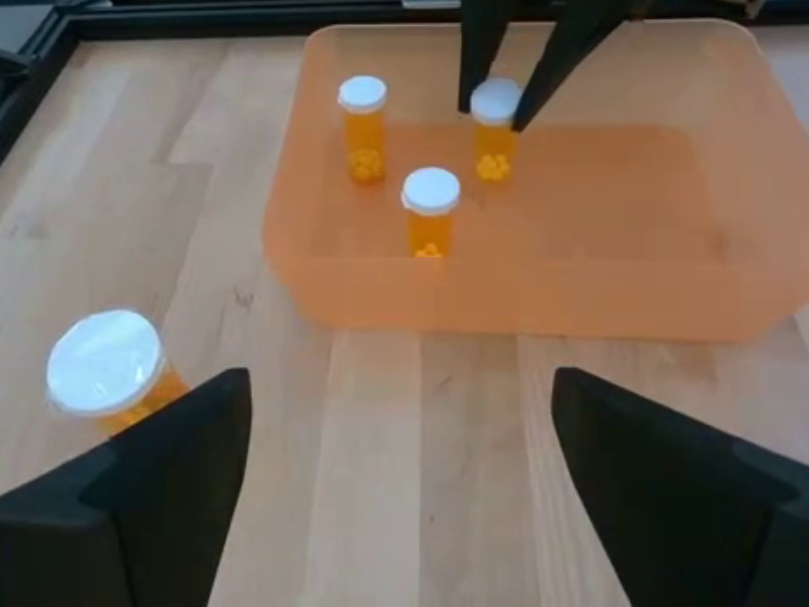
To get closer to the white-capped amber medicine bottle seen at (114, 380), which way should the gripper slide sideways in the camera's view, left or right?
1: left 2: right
1
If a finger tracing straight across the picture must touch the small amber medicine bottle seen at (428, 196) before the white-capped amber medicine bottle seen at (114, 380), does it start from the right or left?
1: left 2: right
2
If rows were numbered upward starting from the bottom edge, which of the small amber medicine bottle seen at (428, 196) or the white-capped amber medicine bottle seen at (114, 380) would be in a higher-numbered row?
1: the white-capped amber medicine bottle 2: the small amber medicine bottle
2
